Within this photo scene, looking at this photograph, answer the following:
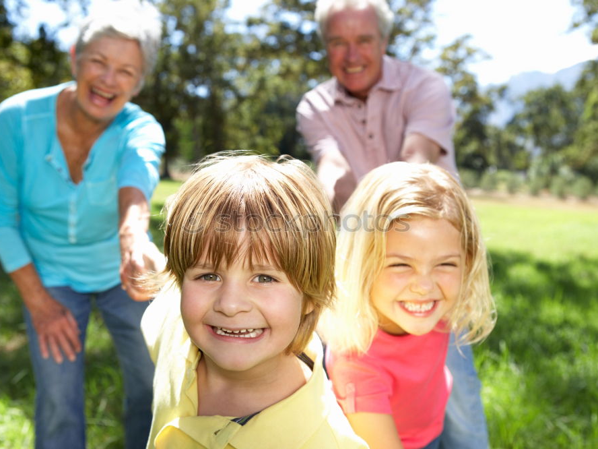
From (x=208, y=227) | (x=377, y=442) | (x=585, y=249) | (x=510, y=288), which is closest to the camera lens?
(x=208, y=227)

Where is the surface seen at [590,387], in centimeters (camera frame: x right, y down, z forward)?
(167, 94, 314)

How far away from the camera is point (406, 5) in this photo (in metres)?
17.6

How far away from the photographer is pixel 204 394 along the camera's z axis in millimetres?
1343

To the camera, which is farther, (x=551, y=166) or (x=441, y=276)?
(x=551, y=166)

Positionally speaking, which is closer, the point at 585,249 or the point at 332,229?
the point at 332,229

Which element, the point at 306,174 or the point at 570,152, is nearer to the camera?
the point at 306,174

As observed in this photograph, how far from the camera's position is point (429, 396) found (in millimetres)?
1775

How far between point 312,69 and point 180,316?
1498cm

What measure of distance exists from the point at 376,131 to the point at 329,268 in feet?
4.34

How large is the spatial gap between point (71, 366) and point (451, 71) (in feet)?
67.0

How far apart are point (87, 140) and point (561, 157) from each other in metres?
44.9

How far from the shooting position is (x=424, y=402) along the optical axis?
1747 mm

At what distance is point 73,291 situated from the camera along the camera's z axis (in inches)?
88.7

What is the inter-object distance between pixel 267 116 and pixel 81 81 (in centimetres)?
2408

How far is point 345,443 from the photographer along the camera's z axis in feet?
3.83

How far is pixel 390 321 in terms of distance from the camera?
5.45ft

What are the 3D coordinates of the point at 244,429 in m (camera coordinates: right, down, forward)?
(-0.12, 0.44, 1.17)

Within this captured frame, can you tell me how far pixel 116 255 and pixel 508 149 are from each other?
53.8m

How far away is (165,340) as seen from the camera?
1.50 metres

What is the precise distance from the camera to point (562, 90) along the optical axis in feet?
179

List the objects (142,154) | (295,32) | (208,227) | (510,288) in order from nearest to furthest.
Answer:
1. (208,227)
2. (142,154)
3. (510,288)
4. (295,32)

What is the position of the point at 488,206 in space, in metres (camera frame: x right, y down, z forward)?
(7.36, -0.69, 21.23)
